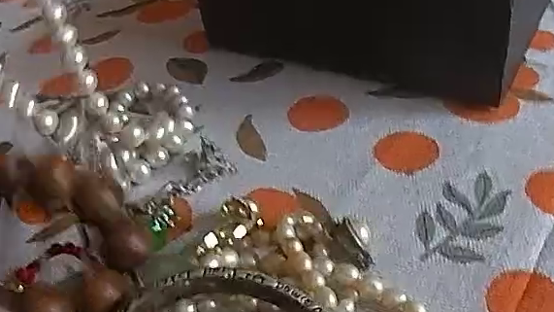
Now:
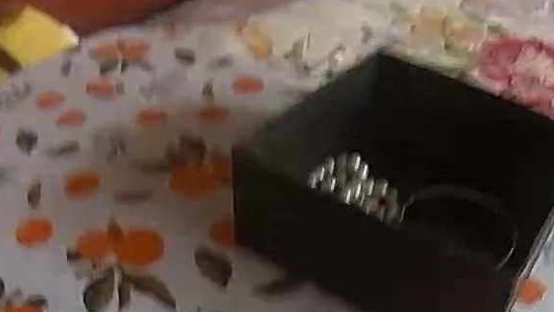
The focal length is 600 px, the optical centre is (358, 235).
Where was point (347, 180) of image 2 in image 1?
out of view
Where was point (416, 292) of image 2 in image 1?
[408, 22]
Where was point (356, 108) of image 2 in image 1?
out of view
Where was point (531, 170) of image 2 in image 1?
out of view
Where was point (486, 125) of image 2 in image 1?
out of view
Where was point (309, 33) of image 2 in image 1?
out of view
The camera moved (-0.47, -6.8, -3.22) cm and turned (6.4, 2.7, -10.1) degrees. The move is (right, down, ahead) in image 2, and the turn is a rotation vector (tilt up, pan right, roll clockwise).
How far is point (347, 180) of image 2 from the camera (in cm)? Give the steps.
In image 1: out of view, so can't triangulate
Estimated depth: about 30.6 cm
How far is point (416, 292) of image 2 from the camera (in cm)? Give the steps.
In image 1: (408, 22)
Lens distortion: too large to triangulate
Estimated depth: about 23.1 cm
